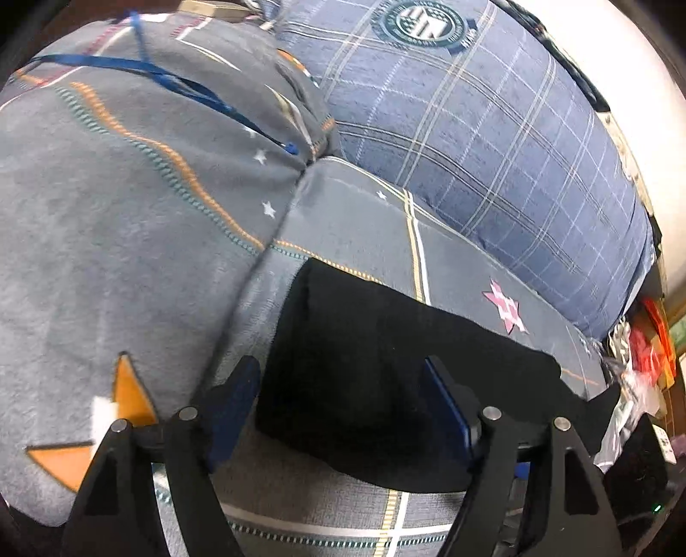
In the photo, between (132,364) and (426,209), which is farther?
(426,209)

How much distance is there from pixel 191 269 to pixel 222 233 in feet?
0.11

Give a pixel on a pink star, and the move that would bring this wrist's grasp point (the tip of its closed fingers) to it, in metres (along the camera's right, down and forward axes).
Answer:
(506, 306), offset (0.237, -0.009, 0.195)

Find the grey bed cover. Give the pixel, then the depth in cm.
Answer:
[365, 223], 29.2 cm

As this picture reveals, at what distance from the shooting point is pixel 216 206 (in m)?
0.14

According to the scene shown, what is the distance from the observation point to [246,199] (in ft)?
0.56

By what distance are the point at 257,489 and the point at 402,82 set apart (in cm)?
47.4

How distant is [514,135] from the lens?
0.32m

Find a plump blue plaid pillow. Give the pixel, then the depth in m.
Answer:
(493, 129), 0.317 m

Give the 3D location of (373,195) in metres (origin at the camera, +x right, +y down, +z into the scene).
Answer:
(0.043, -0.126, 0.338)

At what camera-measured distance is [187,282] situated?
0.385ft

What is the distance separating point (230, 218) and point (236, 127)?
75 millimetres

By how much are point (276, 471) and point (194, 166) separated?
0.611 ft

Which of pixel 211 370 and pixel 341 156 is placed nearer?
pixel 211 370

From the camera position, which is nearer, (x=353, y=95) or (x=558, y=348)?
(x=353, y=95)

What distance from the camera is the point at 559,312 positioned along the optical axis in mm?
537

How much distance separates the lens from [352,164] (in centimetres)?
36.5

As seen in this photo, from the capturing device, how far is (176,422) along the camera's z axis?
0.06 m

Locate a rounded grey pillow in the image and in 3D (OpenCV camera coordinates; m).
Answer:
[129,193], at (-0.101, -0.045, 0.089)

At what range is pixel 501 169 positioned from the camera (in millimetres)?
354

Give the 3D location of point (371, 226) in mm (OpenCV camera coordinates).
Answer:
(35, -71, 293)
